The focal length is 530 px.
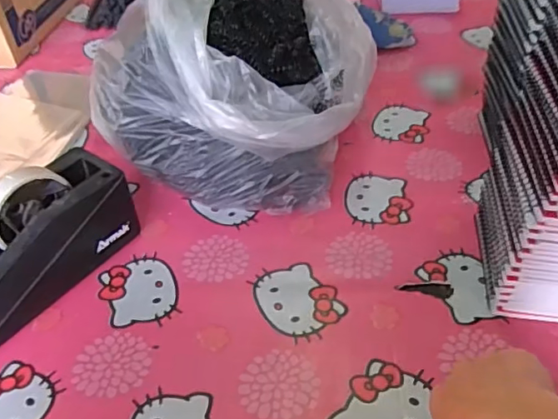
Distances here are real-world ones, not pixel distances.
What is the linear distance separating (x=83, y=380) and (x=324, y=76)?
407 millimetres

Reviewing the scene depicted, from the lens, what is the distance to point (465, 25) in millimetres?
918

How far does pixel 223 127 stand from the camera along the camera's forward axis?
1.689 feet

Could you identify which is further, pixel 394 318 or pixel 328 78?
pixel 328 78

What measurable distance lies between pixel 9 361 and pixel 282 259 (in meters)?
0.271

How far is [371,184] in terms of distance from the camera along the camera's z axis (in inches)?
24.83

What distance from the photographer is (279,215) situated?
59.8 centimetres

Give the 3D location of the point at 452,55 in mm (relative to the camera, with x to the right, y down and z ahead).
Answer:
(277, -246, 844)

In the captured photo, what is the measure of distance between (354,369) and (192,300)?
6.65 inches

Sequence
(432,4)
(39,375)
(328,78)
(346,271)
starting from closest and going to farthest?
(39,375)
(346,271)
(328,78)
(432,4)

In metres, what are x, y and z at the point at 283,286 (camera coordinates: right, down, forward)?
(0.005, 0.076, 0.528)

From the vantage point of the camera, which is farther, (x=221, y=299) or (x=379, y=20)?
(x=379, y=20)

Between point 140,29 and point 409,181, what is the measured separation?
348 mm

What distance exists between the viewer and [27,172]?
0.498 m

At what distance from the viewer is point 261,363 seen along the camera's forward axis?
0.471m

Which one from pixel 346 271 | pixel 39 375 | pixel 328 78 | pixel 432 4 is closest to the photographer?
pixel 39 375

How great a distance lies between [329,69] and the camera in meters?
0.624

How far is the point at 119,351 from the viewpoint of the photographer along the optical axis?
1.591 ft

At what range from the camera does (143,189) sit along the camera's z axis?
639 mm

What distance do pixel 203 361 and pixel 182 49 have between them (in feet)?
0.964

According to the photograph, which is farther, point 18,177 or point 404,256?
point 404,256

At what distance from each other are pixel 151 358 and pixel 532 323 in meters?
0.345

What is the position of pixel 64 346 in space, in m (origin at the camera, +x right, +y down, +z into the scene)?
(-0.197, 0.125, 0.489)
